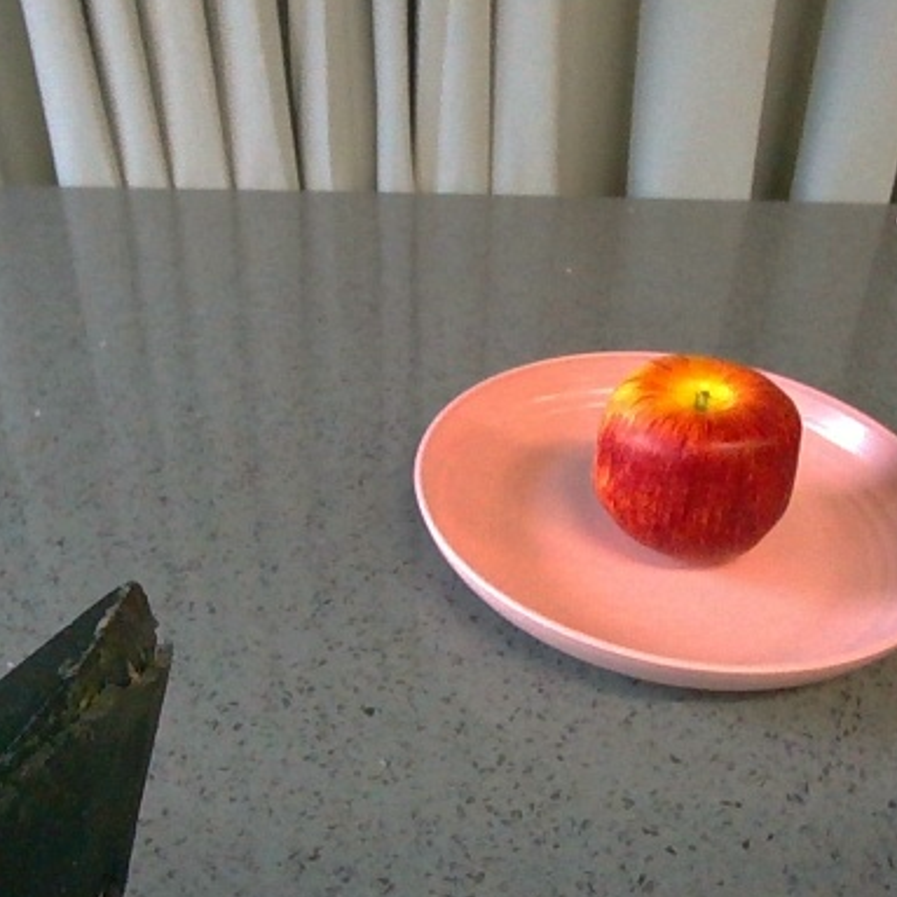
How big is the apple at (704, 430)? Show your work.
Real size ≈ 7.1 cm
Edges: (664, 554), (728, 360)
Size in the image = √((728 − 664)² + (554 − 360)²) = 204 px
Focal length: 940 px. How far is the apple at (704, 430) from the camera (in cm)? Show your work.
Distance from the camera = focal length × real size / size in the image = 940 × 7.1 / 204 = 32.7 cm
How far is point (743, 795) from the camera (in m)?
0.260
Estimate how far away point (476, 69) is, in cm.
69.3
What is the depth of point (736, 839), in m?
0.248
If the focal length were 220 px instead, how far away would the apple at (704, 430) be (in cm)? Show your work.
Distance from the camera = focal length × real size / size in the image = 220 × 7.1 / 204 = 7.7 cm
